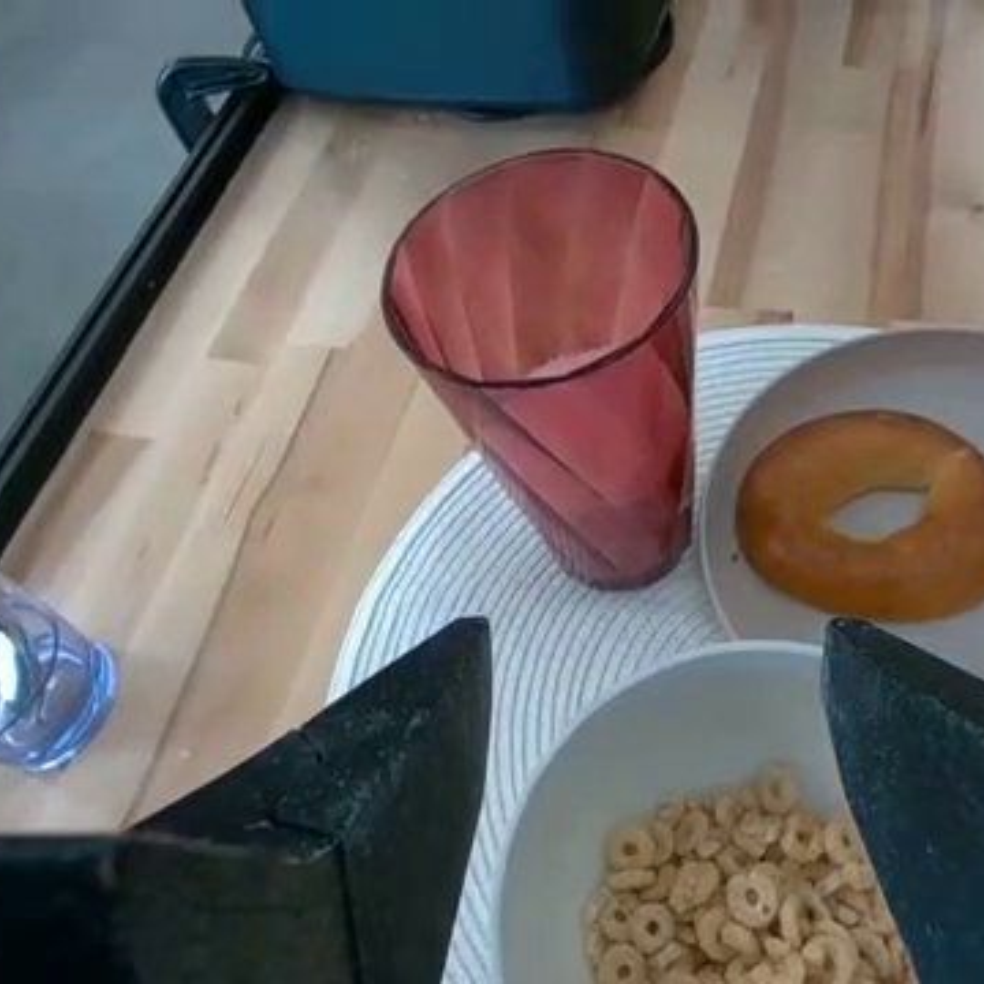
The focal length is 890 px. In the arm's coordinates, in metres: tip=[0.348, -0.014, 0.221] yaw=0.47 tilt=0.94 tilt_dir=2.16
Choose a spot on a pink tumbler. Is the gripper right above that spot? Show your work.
Pink tumbler: pixel (545, 261)
Spot straight below the gripper: (719, 906)
Gap right in the picture ≈ -0.038 m
Gap up in the picture ≈ 0.181 m
Picture right, in the arm's axes = (cos(yaw), sin(yaw)) = (cos(0.47), sin(0.47)) = (0.892, 0.453)
Picture up, in the arm's axes = (-sin(yaw), cos(yaw)) = (-0.453, 0.892)
Move = gap right * picture right + gap up * picture up = -0.038 * (0.892, 0.453) + 0.181 * (-0.453, 0.892) = (-0.116, 0.144) m
Goal = tip + move = (0.348, -0.014) + (-0.116, 0.144) = (0.232, 0.130) m
Distance to move = sqrt((-0.116)^2 + 0.144^2) = 0.185 m
Lined up (within 0.02 m)? 0.185 >= 0.02, so no
